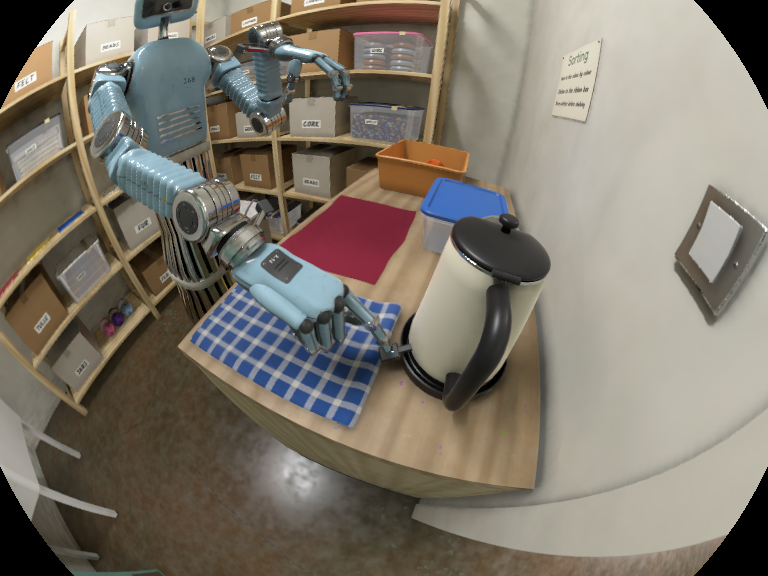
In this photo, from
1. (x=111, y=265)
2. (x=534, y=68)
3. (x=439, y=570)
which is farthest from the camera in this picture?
(x=111, y=265)

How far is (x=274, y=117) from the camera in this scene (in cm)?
59.1

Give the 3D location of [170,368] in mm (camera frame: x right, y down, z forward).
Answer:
(-1270, 479, 1090)

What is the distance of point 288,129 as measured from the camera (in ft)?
4.969

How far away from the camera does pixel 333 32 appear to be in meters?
0.831

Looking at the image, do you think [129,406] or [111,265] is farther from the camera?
[111,265]

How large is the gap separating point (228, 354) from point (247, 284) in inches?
7.08

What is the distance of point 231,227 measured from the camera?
245 mm

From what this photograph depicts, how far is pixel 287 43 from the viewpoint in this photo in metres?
0.355

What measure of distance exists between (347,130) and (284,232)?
34.71 inches

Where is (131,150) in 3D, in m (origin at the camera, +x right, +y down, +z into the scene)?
(-0.368, -0.200, 0.199)

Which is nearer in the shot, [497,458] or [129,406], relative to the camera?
[497,458]

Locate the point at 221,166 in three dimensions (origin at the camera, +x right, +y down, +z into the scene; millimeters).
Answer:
(-1327, -992, 1625)

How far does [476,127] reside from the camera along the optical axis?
1286 millimetres

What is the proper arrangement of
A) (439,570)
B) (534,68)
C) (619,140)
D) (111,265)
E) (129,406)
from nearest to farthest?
(619,140) → (439,570) → (534,68) → (129,406) → (111,265)

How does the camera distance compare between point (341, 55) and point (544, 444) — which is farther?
point (341, 55)

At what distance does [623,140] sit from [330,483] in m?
1.364

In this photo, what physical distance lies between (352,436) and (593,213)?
1.698ft

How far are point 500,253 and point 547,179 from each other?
571mm

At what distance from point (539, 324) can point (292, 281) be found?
0.482 meters

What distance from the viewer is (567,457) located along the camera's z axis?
217 mm

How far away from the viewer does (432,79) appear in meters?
0.873

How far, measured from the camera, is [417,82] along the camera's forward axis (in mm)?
1206
